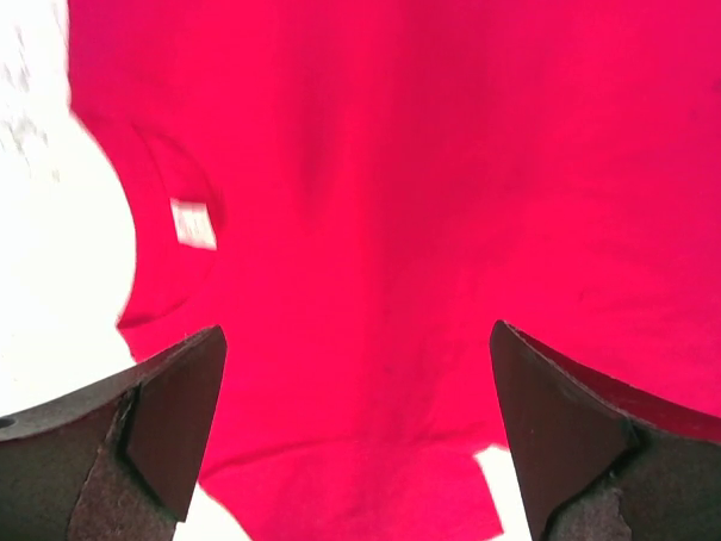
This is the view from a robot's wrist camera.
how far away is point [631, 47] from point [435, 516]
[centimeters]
approximately 38.3 centimeters
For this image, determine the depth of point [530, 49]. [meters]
approximately 0.303 meters
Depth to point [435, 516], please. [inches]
approximately 15.3 inches
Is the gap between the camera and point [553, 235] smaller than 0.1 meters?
no
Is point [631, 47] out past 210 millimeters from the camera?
yes
